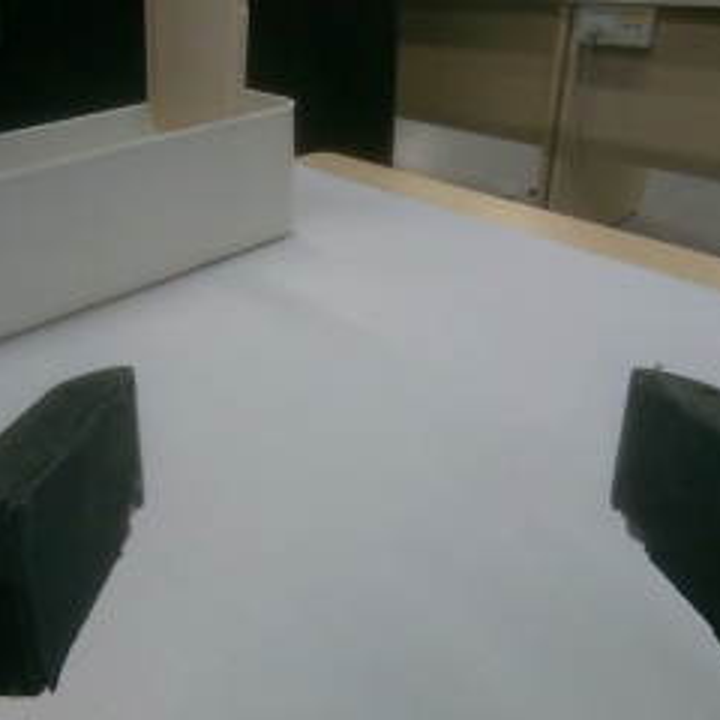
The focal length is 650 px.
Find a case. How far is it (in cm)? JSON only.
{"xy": [196, 58], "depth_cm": 44.6}
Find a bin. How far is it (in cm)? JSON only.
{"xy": [76, 226], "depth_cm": 37.7}
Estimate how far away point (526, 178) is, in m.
2.146
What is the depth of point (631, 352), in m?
0.341
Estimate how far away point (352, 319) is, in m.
0.384
